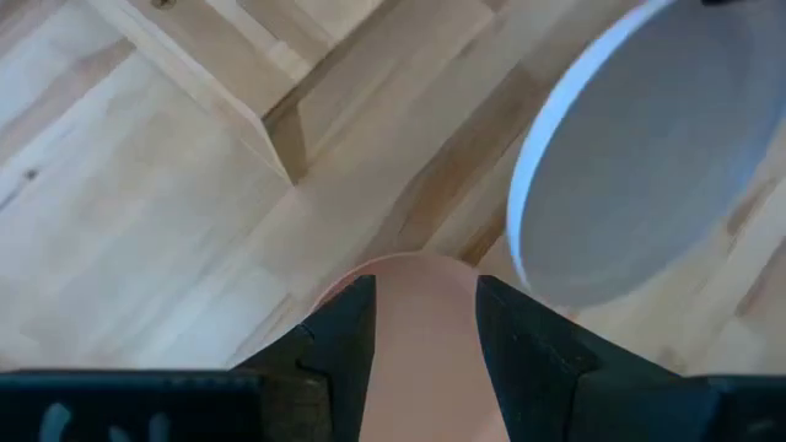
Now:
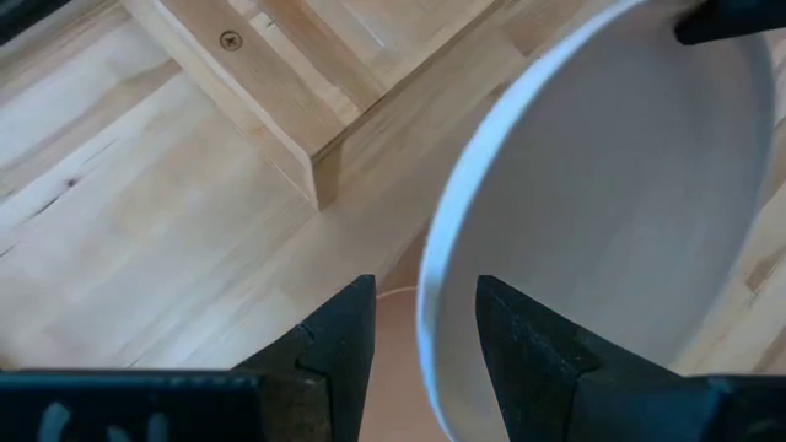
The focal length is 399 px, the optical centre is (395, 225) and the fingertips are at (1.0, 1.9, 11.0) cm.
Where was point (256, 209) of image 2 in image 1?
[229, 189]
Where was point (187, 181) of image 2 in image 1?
[155, 163]
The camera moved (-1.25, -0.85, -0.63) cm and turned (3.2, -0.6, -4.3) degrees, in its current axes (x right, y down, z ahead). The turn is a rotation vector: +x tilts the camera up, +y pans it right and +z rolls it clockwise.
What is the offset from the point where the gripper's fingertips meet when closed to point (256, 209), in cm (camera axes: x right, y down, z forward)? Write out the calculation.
In image 1: (229, 189)
Lens distortion: small
Corrected for the turn = (229, 189) rotated by (-3.2, 0.6, 4.3) degrees = (237, 199)
Parallax in x = 237 - 256 = -19 px
Pixels from centre = 237 - 395 = -158 px
Depth = (focal length * move right - pixels from centre * move ahead) / parallax = (399 * (-1.25) - (-158) * (-0.63)) / (-19) = (-498.75 - 99.54) / (-19) = -598.29 / (-19) = 31.5 cm
Right of the camera = (x - centre x) * depth / focal length = (256 - 395) * 31.5 / 399 = -11.0 cm
Down from the camera = (y - centre y) * depth / focal length = (209 - 225) * 31.5 / 399 = -1.3 cm
From the fingertips = (right, down, depth) - fingertips = (-11.0, -1.3, 31.5) - (1.0, 1.9, 11.0) = (-12.0, -3.2, 20.5) cm
If I closed now, would that point be between the fingertips? no
